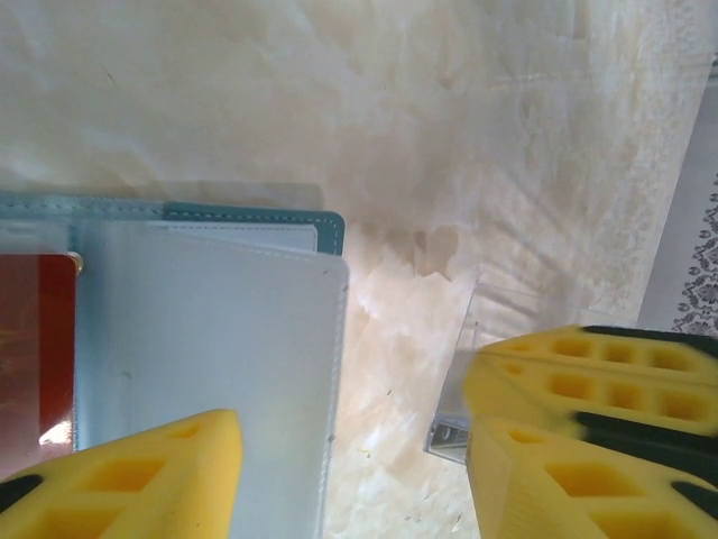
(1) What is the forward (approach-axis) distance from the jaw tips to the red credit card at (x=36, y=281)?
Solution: 0.3 in
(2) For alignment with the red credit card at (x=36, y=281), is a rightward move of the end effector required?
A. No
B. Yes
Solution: A.
